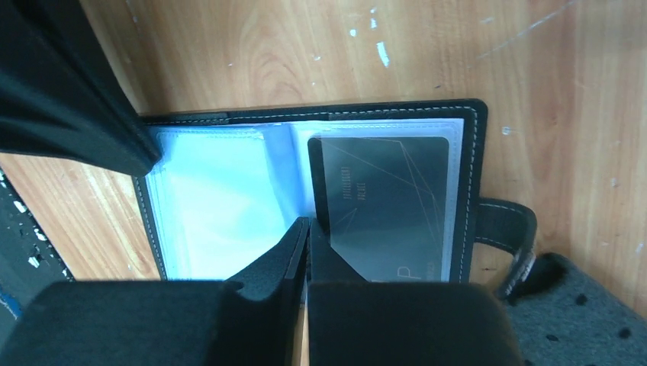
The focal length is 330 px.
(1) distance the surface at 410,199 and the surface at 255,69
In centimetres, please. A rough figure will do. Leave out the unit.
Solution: 8
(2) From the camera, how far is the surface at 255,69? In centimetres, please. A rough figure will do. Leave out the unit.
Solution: 13
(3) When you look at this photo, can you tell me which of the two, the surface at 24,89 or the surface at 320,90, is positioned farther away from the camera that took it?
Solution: surface at 320,90
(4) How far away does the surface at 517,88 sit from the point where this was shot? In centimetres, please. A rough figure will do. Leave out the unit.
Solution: 12
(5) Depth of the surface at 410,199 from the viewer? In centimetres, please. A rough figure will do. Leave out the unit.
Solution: 13
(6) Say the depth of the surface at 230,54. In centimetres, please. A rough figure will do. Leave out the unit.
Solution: 13
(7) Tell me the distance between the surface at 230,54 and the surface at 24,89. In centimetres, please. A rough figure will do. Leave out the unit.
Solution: 7
